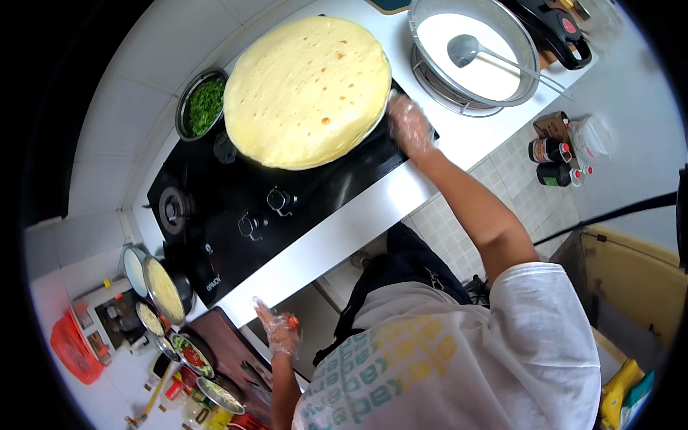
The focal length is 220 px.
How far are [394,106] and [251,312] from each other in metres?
0.583

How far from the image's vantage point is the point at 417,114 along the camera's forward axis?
335 millimetres

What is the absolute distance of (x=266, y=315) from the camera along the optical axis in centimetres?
46.3

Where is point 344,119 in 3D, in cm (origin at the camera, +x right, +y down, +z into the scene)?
(-2.3, -14.9, 30.5)

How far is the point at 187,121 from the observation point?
397mm

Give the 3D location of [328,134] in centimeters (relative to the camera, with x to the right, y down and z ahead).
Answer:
(-4.8, -12.6, 30.9)

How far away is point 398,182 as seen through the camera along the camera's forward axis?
0.422 meters

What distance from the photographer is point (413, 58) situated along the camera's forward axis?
1.224ft

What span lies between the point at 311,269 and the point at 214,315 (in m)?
0.359

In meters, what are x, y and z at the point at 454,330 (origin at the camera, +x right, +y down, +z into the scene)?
(0.084, 0.099, 0.167)

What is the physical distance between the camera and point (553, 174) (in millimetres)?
1023

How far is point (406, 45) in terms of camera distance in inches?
14.49

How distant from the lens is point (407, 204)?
429 millimetres

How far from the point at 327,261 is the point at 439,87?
43.4 cm

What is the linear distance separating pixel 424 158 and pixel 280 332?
0.470 metres

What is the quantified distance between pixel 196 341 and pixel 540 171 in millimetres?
2101

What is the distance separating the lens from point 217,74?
36.6 cm

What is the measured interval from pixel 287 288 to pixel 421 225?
2.967ft
